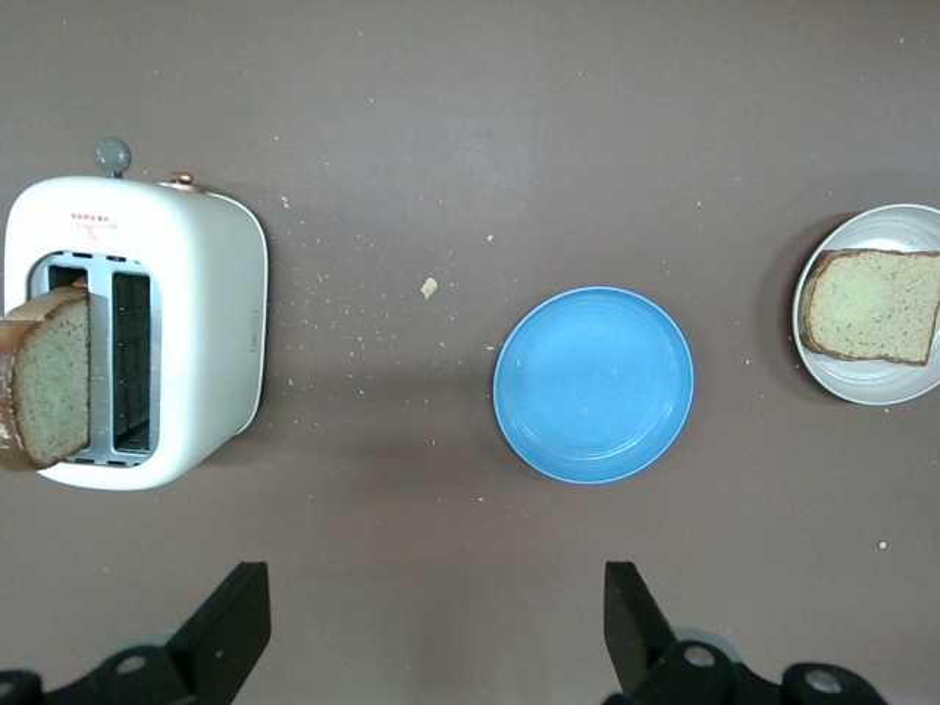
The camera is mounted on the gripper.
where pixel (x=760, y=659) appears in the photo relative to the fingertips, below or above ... below
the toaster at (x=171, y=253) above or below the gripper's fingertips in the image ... above
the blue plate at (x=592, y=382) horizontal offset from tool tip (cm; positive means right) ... 12.8
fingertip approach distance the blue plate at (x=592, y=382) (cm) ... 41.2
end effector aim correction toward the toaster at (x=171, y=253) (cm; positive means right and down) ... [-19.5, -11.4]
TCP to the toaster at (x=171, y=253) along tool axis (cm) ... 22.9
